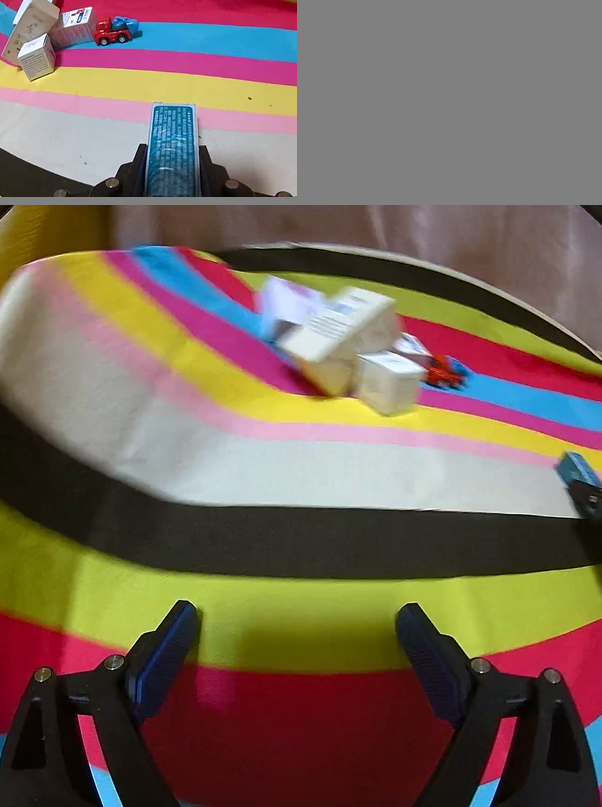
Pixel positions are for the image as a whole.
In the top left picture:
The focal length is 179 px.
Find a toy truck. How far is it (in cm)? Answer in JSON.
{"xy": [115, 30], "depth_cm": 21.6}
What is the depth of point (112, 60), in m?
0.20
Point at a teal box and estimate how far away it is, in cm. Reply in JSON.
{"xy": [173, 152], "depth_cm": 10.2}
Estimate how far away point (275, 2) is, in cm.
21.5
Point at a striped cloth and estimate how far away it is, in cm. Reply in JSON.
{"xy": [257, 86], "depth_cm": 17.3}
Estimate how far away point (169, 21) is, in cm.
24.6
